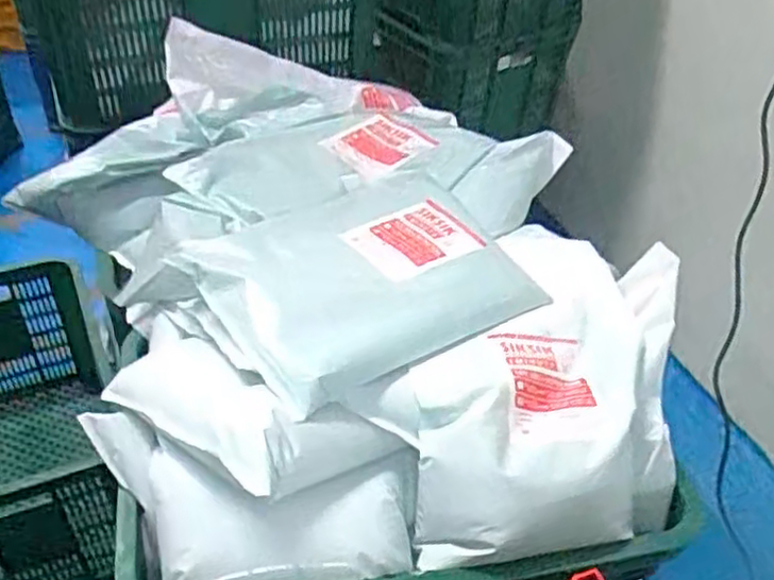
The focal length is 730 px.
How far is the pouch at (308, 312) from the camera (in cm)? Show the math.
Endpoints: (119, 296), (547, 301)
Real span ≈ 43.8 cm
Span in the image = sqrt((547 - 119)^2 + (301 - 296)^2) = 428 px
Distance from the camera = focal length * real span / span in the image = 730 * 43.8 / 428 = 74.7 cm
